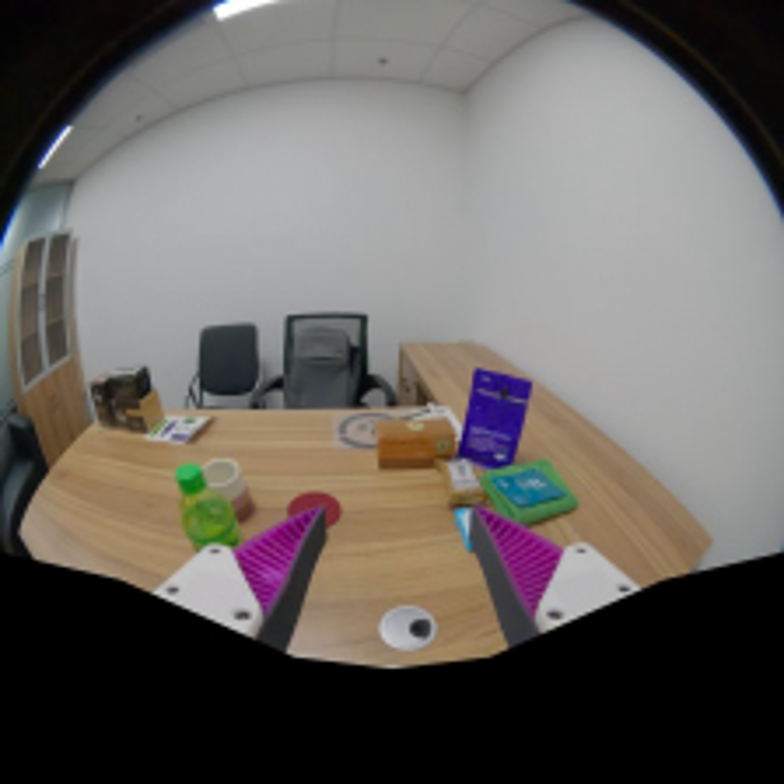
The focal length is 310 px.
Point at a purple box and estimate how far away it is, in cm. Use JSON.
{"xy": [498, 414], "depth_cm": 57.2}
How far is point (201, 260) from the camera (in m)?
1.43
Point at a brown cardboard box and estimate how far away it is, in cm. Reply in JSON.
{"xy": [414, 442], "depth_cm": 56.6}
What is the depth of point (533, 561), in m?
0.09
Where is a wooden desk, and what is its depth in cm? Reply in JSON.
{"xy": [351, 579], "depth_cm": 35.0}
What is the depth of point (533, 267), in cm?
105.7
